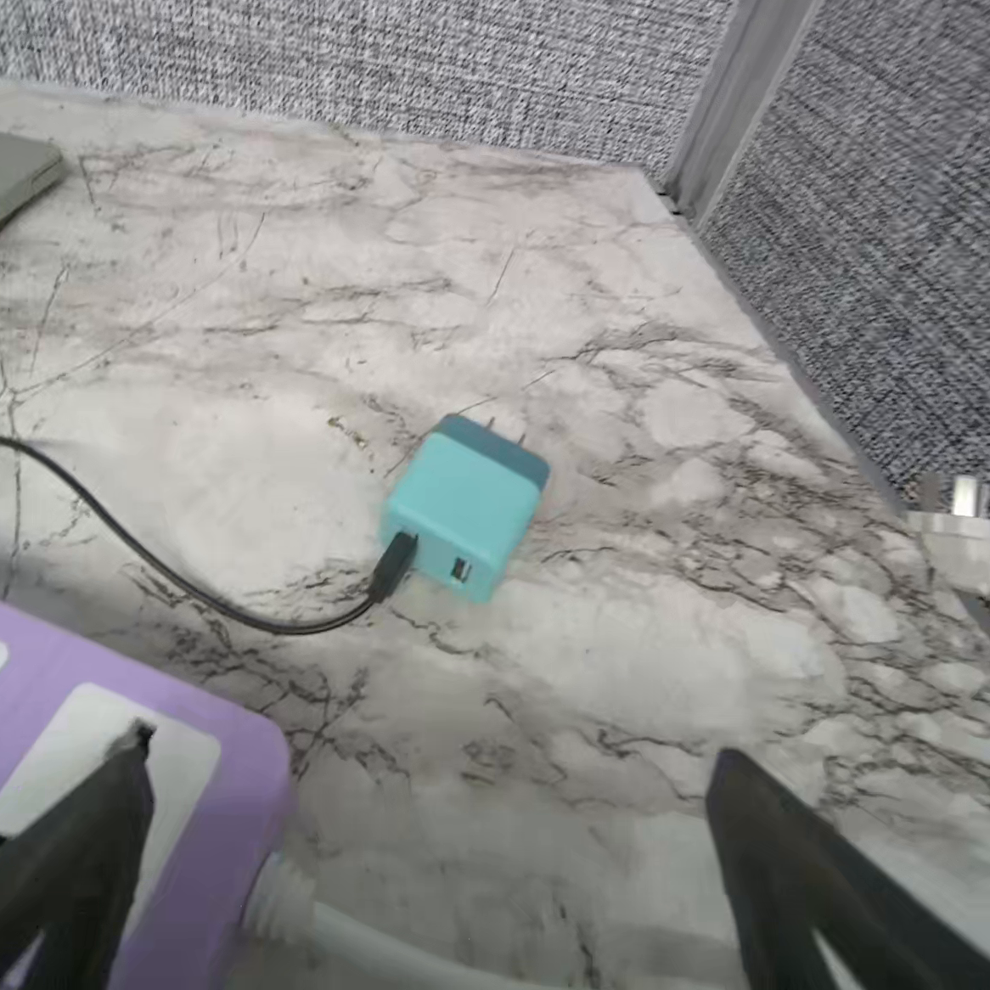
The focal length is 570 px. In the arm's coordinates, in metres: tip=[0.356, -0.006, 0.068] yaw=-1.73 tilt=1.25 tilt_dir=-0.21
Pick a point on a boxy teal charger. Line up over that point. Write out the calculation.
Boxy teal charger: pixel (463, 509)
Where the gripper would land: (400, 875)
Gap right in the picture: about 0.012 m
Gap up in the picture: about 0.084 m
Picture right, in the arm's axes = (cos(yaw), sin(yaw)) = (cos(-1.73), sin(-1.73)) = (-0.159, -0.987)
Picture up, in the arm's axes = (-sin(yaw), cos(yaw)) = (0.987, -0.159)
Move = gap right * picture right + gap up * picture up = 0.012 * (-0.159, -0.987) + 0.084 * (0.987, -0.159) = (0.081, -0.025) m
New position = tip + move = (0.356, -0.006) + (0.081, -0.025) = (0.437, -0.031) m
Distance to move = sqrt(0.081^2 + (-0.025)^2) = 0.085 m
Lined up to begin with (within 0.02 m)? 0.085 >= 0.02, so no
